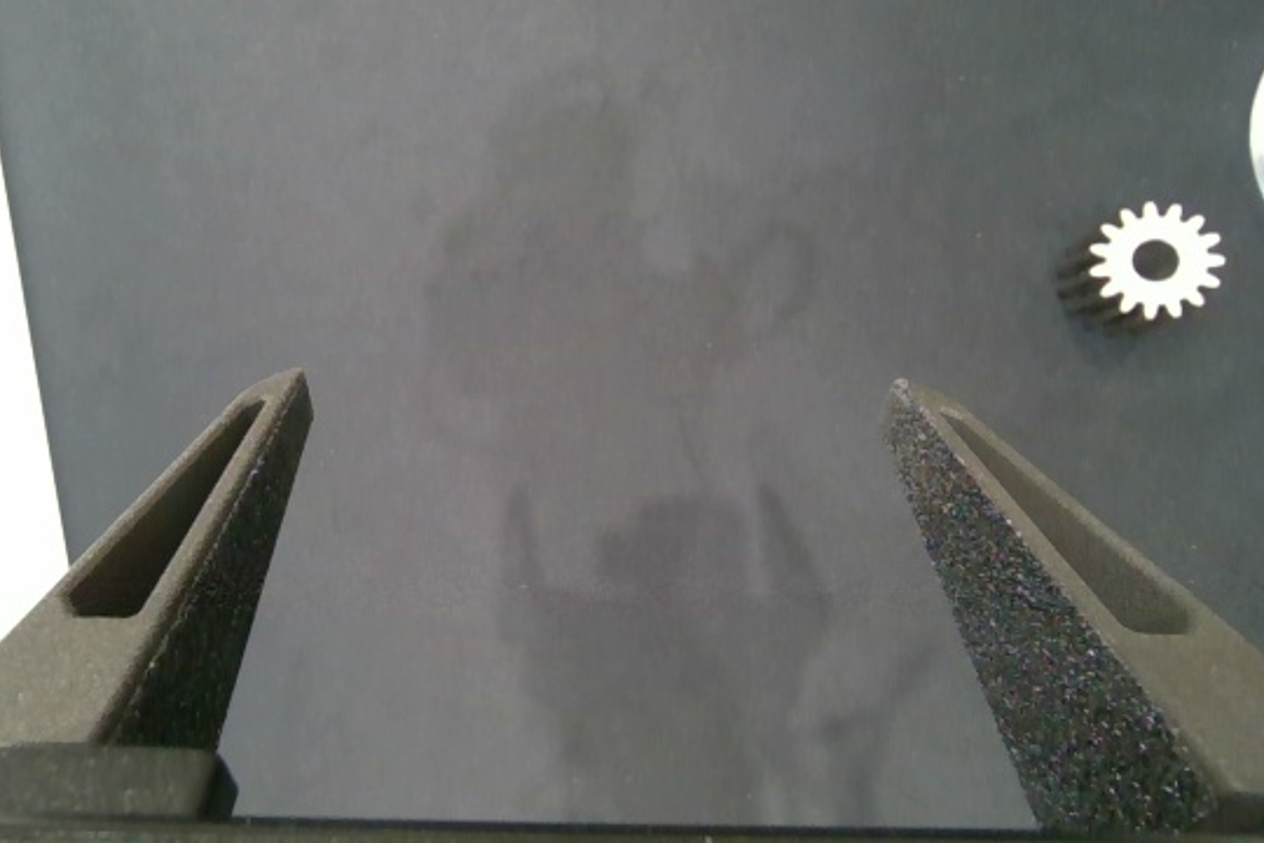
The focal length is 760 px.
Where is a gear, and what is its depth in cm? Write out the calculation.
Location: (1159, 232)
Opposite edges: (1149, 322), (1160, 214)
Size in pixels = √((1160 - 1149)² + (322 - 214)²) = 109 px
Real size ≈ 3.9 cm
Depth = focal length × real size / size in pixels = 760 × 3.9 / 109 = 27.2 cm
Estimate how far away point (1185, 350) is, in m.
0.28
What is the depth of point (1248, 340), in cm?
28.2
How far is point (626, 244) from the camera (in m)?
0.33
